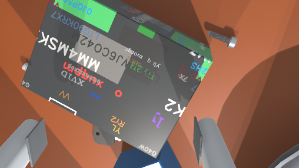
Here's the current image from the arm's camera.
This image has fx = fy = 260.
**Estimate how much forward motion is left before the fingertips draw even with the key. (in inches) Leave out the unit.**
3.2

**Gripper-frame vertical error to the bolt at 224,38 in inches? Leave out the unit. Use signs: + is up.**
+1.8

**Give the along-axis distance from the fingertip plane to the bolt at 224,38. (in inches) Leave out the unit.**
2.6

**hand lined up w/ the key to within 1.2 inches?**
No

